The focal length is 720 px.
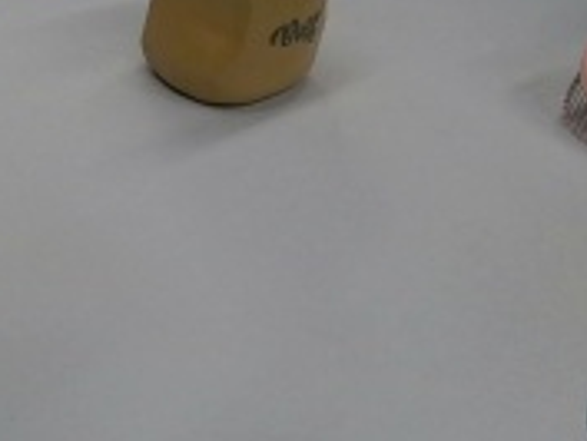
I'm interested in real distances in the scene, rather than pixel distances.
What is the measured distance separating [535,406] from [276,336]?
2.98 inches

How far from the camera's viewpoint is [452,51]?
0.425 meters

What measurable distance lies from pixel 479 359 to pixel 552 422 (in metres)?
0.026

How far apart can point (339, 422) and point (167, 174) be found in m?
0.124

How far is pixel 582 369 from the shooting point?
0.231 m

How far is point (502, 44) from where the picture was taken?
0.443 metres

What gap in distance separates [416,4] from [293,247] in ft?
0.906

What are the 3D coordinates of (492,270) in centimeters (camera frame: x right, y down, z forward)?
(6.8, 1.8, 26.5)

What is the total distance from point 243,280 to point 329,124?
11.8 cm

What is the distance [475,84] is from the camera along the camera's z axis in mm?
391

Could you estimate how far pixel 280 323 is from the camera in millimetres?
221

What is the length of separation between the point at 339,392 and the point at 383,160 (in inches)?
5.24

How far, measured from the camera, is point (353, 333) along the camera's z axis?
0.735ft

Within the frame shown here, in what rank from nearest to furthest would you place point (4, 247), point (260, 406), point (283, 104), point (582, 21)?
1. point (260, 406)
2. point (4, 247)
3. point (283, 104)
4. point (582, 21)

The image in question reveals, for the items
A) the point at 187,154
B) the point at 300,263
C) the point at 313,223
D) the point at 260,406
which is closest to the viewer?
the point at 260,406

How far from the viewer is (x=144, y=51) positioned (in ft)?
1.084

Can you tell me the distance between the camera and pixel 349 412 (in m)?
0.198

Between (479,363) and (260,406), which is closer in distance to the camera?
(260,406)

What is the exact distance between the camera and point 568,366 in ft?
0.759

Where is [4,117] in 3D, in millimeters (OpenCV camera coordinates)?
(-118, -43, 285)

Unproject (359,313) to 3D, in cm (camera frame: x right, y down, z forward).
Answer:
(2.0, 2.9, 23.1)

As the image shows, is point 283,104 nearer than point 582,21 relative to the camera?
Yes

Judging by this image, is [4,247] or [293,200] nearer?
[4,247]
